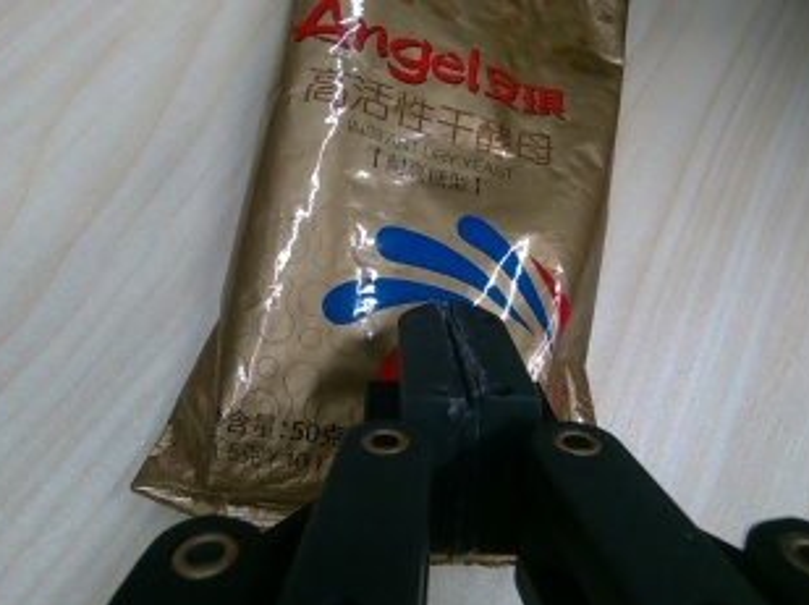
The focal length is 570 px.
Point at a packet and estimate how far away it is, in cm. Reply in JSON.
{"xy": [428, 200], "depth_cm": 12.0}
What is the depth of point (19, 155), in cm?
13.7
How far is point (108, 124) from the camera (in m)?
0.14
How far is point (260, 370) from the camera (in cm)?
10.8
